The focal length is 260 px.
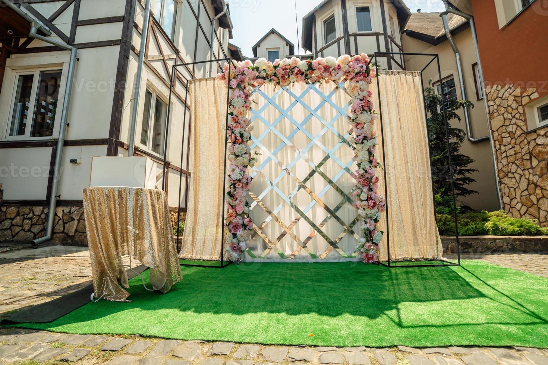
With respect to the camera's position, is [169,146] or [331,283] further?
[169,146]

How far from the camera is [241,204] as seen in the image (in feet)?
9.28

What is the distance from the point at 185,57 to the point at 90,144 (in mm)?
2865

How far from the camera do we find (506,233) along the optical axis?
3.46 m

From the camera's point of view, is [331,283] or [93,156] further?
[331,283]

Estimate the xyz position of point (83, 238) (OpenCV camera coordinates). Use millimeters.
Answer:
(-2555, 753, 3477)

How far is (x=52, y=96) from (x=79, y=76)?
0.59 m

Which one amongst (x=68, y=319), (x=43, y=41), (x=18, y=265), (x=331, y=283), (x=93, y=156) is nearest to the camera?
(x=68, y=319)

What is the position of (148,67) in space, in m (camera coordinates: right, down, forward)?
(-2.02, -1.85, 4.17)

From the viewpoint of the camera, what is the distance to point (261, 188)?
2.98 meters

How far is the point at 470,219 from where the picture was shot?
404cm

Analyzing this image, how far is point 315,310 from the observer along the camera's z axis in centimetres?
145

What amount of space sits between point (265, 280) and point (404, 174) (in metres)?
1.87

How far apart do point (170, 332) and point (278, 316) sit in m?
0.54

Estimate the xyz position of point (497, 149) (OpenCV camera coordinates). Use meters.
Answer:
(3.86, -0.58, 4.47)

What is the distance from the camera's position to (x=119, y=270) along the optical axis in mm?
1745

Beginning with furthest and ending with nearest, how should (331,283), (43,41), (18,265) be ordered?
(43,41) → (18,265) → (331,283)

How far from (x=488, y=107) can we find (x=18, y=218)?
7780 millimetres

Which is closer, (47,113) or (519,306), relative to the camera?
(519,306)

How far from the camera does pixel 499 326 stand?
1.24m

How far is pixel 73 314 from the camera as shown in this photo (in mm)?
1429

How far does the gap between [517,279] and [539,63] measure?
3400 mm

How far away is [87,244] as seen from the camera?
3.62 meters
